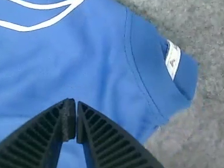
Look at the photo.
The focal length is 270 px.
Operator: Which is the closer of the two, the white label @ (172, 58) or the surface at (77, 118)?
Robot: the surface at (77, 118)
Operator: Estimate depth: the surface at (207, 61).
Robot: 22.8 cm
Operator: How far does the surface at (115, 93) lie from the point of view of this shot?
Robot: 21.6 cm
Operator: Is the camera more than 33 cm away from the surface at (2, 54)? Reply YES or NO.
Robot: NO
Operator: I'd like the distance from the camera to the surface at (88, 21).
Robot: 19.7 cm
